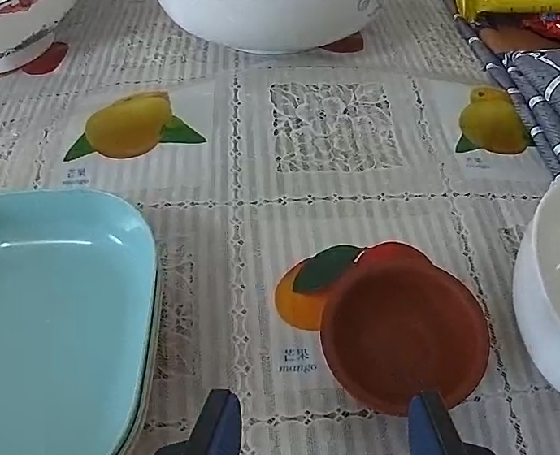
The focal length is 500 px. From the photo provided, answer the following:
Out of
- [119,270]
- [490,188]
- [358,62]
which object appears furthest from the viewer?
[358,62]

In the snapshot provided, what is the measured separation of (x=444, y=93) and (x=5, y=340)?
31.3 cm

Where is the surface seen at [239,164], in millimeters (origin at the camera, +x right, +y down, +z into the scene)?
(-24, -37, 293)

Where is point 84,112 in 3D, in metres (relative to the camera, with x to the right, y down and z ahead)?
(-0.132, -0.079, 0.315)

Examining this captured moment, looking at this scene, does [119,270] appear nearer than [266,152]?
Yes

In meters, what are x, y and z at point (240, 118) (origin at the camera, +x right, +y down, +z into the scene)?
(-0.025, -0.070, 0.314)

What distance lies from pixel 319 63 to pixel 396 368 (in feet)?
0.795

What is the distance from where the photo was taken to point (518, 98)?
1.073 ft

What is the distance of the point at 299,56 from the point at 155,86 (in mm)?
109

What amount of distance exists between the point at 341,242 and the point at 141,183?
0.392ft

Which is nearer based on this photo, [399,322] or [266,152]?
[399,322]

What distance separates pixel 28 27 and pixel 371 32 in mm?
274

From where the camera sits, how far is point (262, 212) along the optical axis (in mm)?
271

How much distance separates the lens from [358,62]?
365 millimetres

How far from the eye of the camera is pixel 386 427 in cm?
20.0

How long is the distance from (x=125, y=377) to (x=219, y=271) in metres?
0.072

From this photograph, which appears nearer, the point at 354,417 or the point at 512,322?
the point at 354,417

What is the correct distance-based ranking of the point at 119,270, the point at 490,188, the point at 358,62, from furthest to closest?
1. the point at 358,62
2. the point at 490,188
3. the point at 119,270

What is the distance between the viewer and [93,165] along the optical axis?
0.291 m

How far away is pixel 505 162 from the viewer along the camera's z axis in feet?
0.990

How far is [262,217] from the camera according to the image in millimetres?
269

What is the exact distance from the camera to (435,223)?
10.57 inches

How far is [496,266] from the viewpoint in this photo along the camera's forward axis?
0.828 ft
